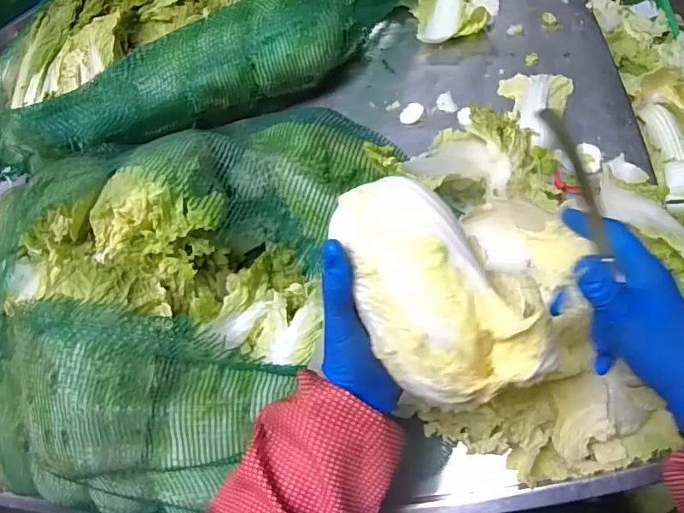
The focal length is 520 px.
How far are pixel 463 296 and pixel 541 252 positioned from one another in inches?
9.15

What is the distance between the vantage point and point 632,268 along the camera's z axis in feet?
0.958

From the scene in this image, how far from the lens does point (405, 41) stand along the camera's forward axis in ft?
2.345

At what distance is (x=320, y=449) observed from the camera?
1.158 feet

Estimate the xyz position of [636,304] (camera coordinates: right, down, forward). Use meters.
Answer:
(0.174, 0.028, 0.275)

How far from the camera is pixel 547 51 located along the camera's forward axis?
62.9 cm

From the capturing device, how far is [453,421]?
0.476 metres

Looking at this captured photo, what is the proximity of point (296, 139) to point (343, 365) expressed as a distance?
0.282 metres

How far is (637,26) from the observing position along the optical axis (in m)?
1.047

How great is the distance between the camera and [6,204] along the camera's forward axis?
644 millimetres

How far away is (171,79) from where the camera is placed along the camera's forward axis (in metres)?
0.637

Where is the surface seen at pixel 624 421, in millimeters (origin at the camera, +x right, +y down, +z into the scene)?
(277, 165, 446)

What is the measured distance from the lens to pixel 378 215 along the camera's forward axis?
34.0 cm

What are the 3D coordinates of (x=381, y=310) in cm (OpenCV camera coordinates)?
(2.5, 3.5, 33.9)

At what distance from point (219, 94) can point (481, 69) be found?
13.88 inches

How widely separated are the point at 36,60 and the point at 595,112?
81.9cm
